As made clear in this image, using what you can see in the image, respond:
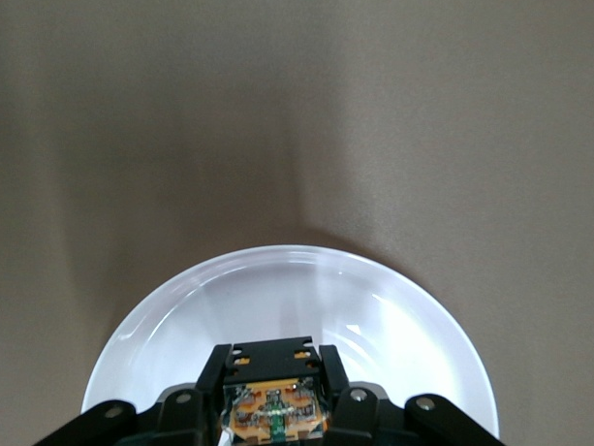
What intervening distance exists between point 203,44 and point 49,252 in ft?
0.385

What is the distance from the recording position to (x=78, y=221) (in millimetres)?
171

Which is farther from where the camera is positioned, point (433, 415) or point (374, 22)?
point (374, 22)

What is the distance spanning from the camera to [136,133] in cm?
16.8

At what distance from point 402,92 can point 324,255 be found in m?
0.080

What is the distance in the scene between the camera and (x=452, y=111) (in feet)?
0.548

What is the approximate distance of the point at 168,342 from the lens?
0.171 meters

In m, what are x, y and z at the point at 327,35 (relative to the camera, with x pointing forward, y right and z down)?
(0.164, 0.013, -0.082)

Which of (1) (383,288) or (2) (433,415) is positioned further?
(1) (383,288)

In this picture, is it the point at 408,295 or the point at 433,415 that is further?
the point at 408,295

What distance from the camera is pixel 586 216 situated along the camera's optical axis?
0.563 ft

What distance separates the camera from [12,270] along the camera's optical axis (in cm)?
17.3

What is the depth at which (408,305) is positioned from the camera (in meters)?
0.167

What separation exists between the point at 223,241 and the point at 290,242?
0.100 ft

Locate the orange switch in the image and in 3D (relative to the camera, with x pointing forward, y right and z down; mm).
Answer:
(276,413), at (125, -7, 64)

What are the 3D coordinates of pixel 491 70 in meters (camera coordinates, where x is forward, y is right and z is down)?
(0.165, 0.087, -0.068)

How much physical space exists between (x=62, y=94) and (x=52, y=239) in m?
0.065

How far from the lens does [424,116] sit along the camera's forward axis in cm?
16.7
